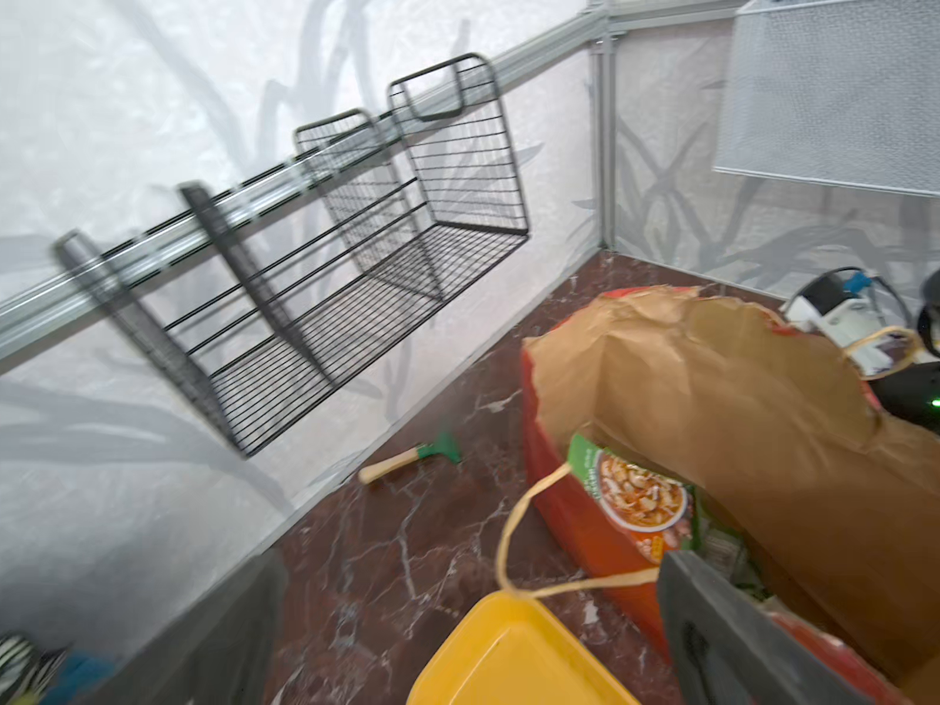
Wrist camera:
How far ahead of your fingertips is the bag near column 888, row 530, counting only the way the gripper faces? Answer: around 129 mm
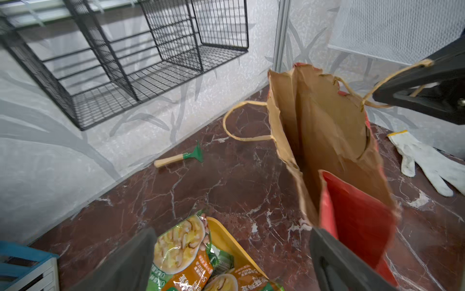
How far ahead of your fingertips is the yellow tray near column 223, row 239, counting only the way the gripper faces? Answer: around 167 mm
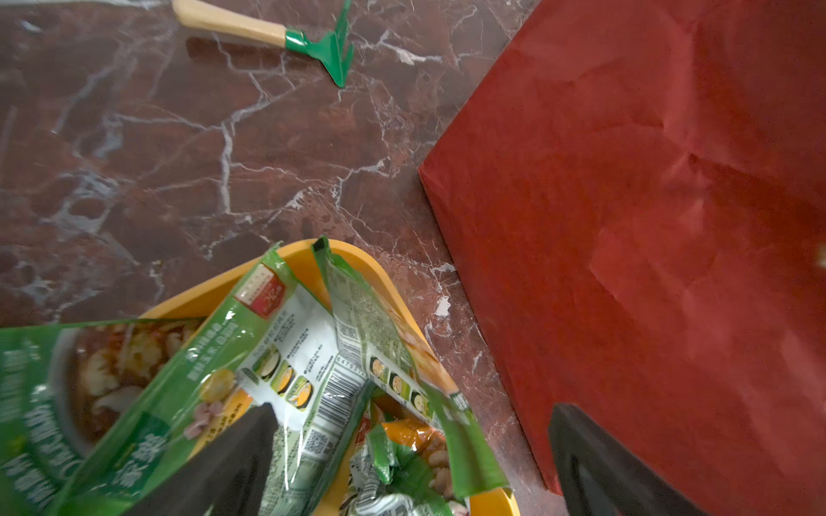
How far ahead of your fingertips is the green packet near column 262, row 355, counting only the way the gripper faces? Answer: around 60 mm
